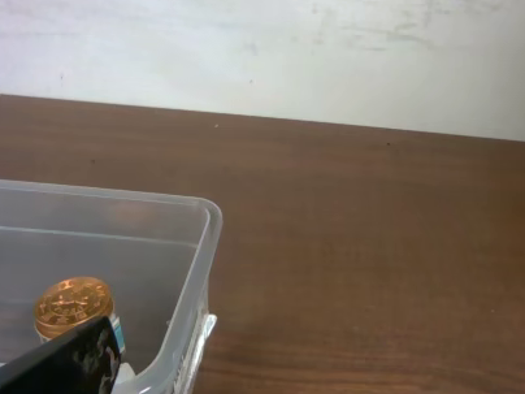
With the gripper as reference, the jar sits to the left.
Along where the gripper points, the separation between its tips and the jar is 12 centimeters.
